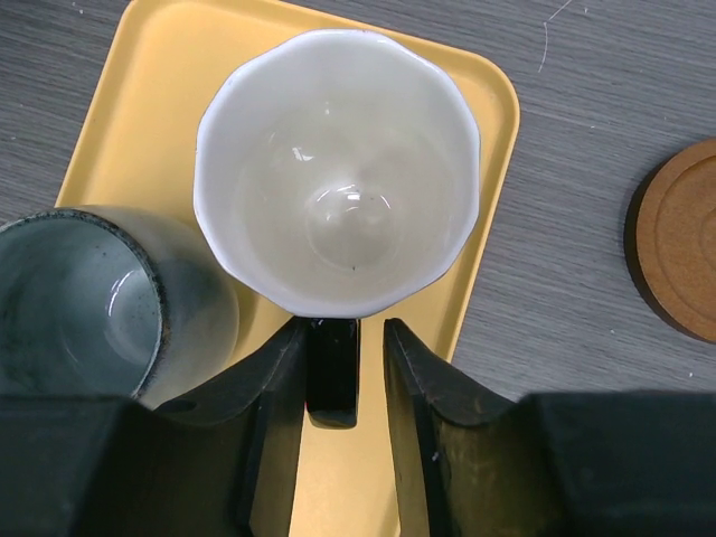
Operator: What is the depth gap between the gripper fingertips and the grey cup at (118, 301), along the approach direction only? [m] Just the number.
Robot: 0.052
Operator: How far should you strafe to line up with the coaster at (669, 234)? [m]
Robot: right 0.165
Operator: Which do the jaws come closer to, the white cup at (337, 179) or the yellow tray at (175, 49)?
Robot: white cup
